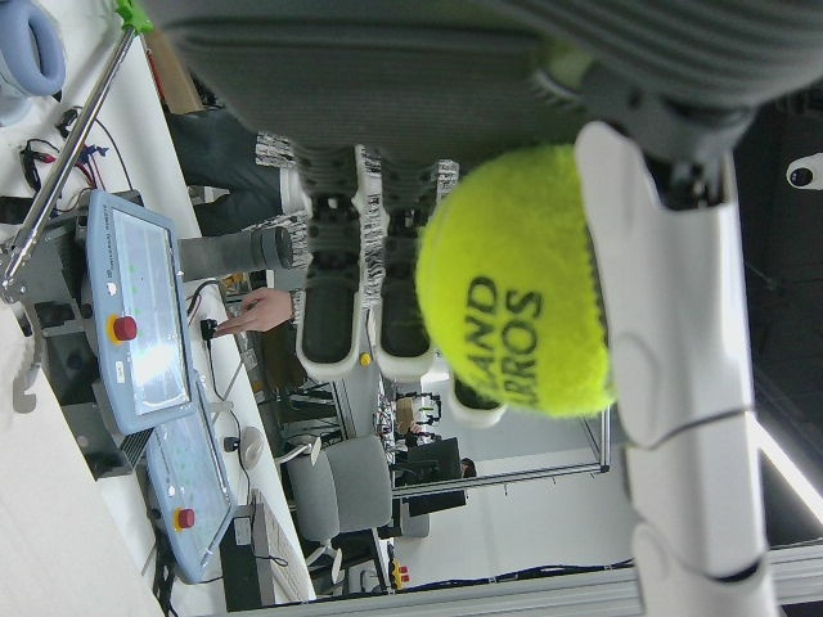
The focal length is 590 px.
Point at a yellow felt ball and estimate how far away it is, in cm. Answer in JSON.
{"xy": [515, 284], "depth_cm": 10.4}
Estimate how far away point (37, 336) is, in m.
0.584
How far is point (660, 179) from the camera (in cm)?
7.2
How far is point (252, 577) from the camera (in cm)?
113.7
